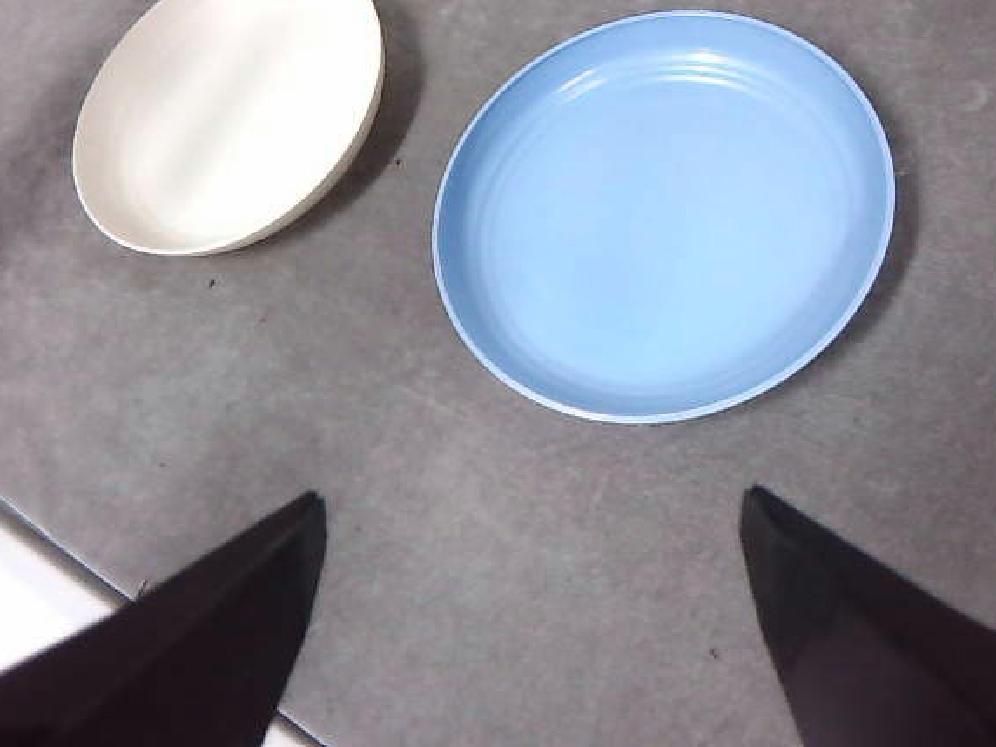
(1) fingers -> the white plate at 230,107: lateral, vertical, depth?
A) right: 7in, up: 1in, forward: 15in B) left: 7in, down: 1in, forward: 15in C) left: 7in, up: 1in, forward: 15in D) right: 7in, down: 1in, forward: 15in
Solution: C) left: 7in, up: 1in, forward: 15in
(2) Is the blue plate at 664,215 to the gripper's left or to its right?
A) left B) right
Solution: B) right
(3) Given the gripper's current pointing direction, how far ahead of the fingertips is the blue plate at 664,215?
A) 10in B) 5in
Solution: A) 10in
